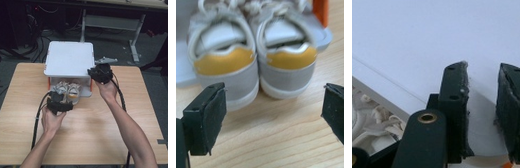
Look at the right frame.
From the lens, the white box lid seen at x=424, y=12 is about 0.161 metres away.
The spot at x=359, y=10 is at a depth of 0.166 metres.
In camera coordinates, the spot at x=440, y=35 has a depth of 0.144 metres.
The spot at x=482, y=112 is at a depth of 0.095 metres.
Relative to the camera, the spot at x=459, y=51 sits at a depth of 0.132 metres.
The vector from the spot at x=459, y=51 to the white box lid seen at x=424, y=12 has a length of 0.048 metres.
The z-distance from the camera to the spot at x=491, y=63 is 0.115 metres.
